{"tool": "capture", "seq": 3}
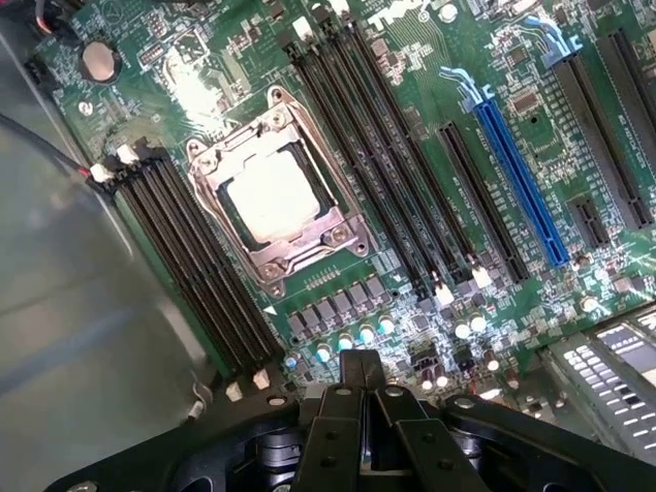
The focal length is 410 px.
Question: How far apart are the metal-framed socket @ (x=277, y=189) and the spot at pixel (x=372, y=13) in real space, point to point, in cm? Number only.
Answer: 10

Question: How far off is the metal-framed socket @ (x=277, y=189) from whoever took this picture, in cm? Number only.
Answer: 22

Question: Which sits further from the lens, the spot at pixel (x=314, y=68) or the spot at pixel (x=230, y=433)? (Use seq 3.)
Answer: spot at pixel (x=314, y=68)

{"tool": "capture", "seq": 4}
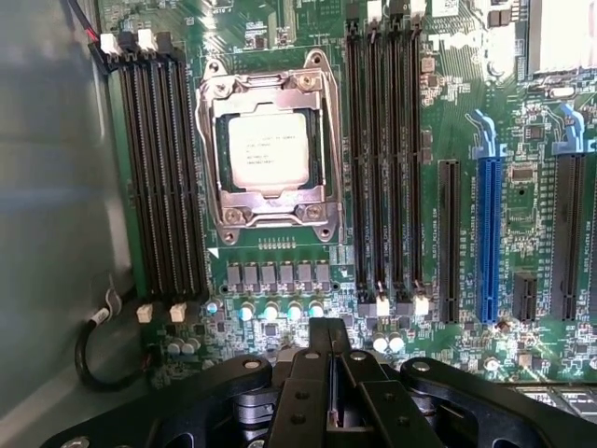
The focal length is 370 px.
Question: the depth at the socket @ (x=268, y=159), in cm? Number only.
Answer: 20

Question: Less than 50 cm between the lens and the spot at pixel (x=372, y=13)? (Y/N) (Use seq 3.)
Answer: Y.

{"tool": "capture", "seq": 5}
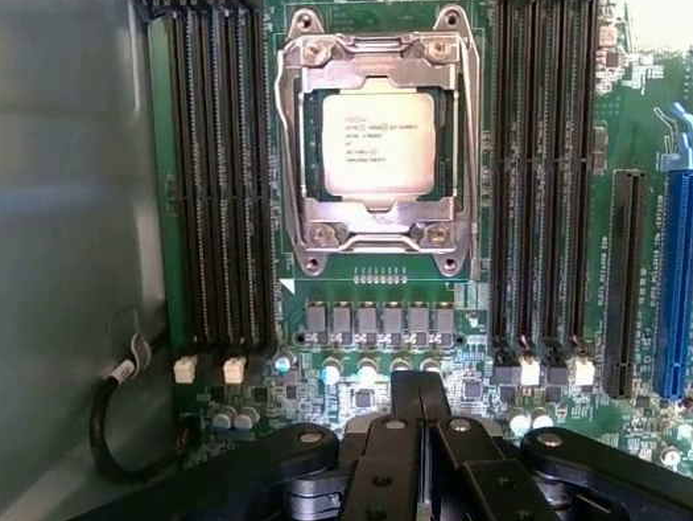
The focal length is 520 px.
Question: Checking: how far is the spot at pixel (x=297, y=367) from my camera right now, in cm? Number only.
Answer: 22

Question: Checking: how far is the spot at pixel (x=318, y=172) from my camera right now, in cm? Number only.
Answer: 20

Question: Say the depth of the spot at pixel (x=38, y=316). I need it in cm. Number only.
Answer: 16

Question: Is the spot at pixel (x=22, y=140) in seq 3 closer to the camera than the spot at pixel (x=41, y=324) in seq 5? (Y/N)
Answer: N.

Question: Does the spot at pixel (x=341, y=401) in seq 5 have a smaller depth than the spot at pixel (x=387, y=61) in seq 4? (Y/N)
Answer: N.

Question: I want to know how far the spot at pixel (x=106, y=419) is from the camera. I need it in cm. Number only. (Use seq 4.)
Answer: 8

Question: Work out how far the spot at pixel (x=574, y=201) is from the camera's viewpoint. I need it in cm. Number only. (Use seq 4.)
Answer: 19

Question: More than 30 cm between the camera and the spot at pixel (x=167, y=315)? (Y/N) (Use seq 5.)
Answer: N.

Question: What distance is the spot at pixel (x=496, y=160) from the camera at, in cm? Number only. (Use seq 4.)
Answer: 19

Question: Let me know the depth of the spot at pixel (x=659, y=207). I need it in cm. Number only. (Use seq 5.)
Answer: 19

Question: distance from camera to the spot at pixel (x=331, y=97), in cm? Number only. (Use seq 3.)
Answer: 21

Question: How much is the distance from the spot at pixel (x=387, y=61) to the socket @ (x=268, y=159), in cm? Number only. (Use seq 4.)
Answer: 8

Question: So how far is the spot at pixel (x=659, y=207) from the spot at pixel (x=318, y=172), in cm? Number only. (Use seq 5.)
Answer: 13

